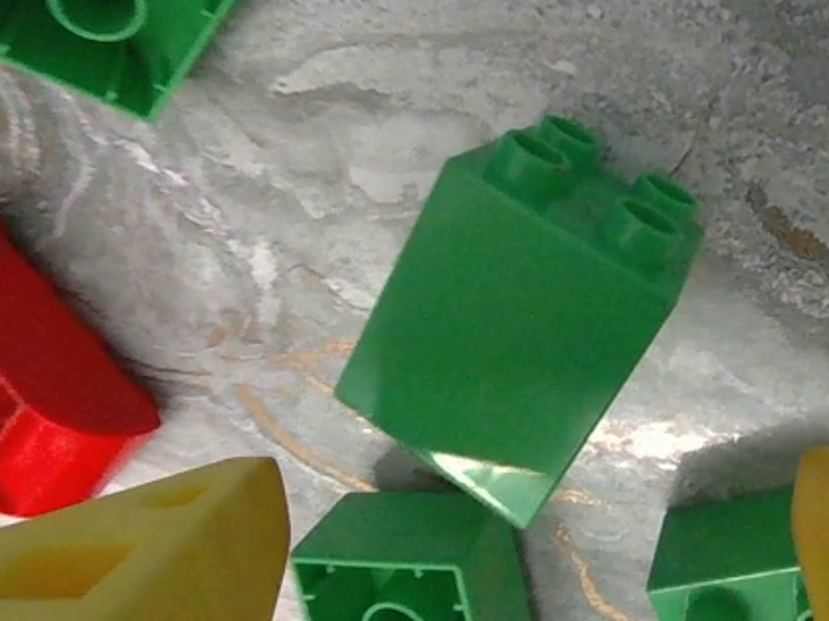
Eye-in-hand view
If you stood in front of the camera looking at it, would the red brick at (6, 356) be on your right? Yes.
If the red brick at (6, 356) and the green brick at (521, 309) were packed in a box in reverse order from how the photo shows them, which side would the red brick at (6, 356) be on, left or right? Right.
